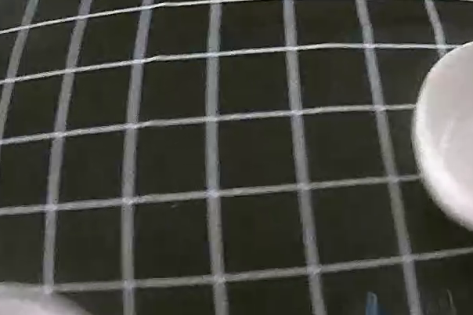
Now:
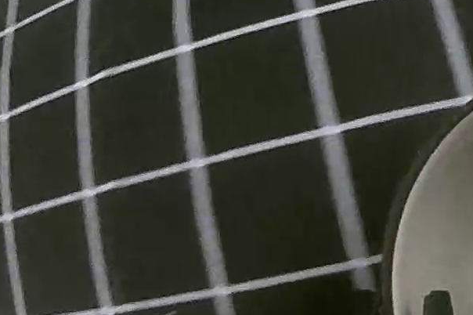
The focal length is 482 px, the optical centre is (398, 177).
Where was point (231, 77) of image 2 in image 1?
[171, 85]
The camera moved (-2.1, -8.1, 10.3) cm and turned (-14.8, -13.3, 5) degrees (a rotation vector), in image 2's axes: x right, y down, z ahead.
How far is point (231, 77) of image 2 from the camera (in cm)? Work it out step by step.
Same point in image 1: (171, 85)
Lens distortion: too large to triangulate
Depth by eye ≈ 17.4 cm
